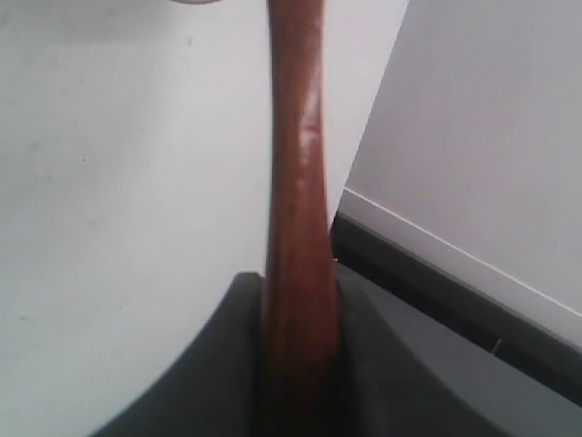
depth to the surface at [147, 264] - 43 centimeters
which farther the surface at [59, 38] or the reddish-brown wooden spoon at [298, 164] - the surface at [59, 38]
deeper object, the surface at [338, 30] vs the surface at [438, 197] - the surface at [438, 197]
